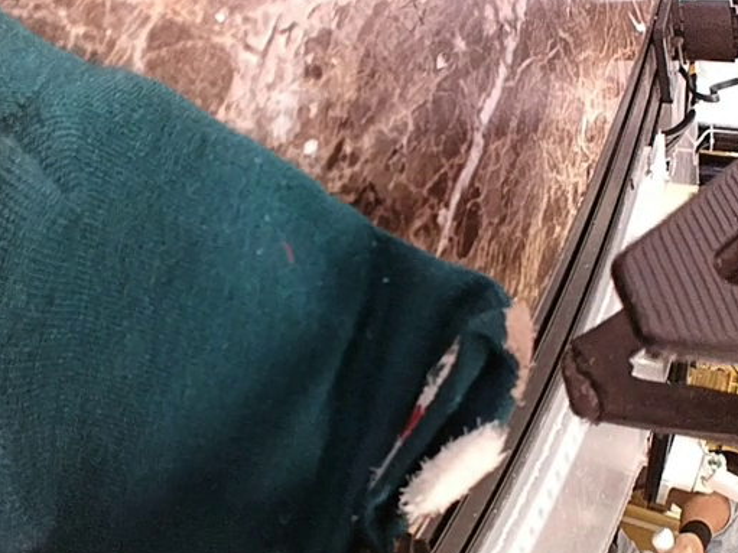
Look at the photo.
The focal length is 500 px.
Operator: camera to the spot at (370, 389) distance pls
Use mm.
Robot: 84
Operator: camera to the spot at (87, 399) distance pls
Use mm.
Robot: 51
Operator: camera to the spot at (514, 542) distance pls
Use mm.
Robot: 196
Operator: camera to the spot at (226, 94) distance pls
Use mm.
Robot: 71
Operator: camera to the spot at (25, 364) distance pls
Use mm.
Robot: 45
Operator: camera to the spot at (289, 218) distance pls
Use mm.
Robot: 71
